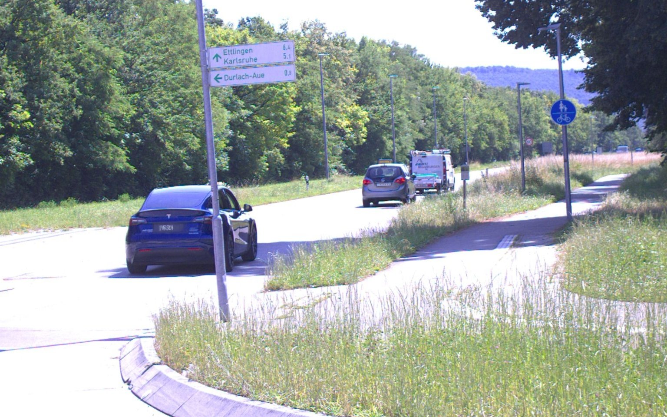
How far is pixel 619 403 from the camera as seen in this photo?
24.2ft

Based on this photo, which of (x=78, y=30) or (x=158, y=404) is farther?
(x=78, y=30)

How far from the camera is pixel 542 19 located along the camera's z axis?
123 ft

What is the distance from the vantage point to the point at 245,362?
991 cm

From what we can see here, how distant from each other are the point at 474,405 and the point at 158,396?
12.4 ft

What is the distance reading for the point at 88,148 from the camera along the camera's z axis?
7910cm

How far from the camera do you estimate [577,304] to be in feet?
31.2

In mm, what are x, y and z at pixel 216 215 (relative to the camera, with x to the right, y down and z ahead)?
(-2083, 129, 26397)

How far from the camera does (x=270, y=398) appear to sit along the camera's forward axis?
30.7 feet

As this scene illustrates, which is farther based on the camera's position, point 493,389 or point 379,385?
point 379,385

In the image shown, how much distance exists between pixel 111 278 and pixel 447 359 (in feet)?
56.5

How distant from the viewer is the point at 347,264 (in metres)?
22.5

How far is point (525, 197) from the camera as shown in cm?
4633

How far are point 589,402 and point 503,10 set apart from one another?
103 feet

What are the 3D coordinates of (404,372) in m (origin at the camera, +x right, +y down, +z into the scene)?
(0.40, 0.91, 8.36)

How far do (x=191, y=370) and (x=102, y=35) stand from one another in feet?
229

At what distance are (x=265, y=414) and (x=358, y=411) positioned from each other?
749 mm

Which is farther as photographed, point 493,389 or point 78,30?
point 78,30

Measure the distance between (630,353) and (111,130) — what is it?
2834 inches

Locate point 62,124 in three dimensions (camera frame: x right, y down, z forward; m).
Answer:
(-13.22, -4.06, 72.37)

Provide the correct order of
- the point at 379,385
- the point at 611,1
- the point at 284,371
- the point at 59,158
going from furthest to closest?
the point at 59,158 > the point at 611,1 > the point at 284,371 > the point at 379,385

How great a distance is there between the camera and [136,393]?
37.1 ft

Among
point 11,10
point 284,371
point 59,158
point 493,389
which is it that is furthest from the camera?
point 59,158
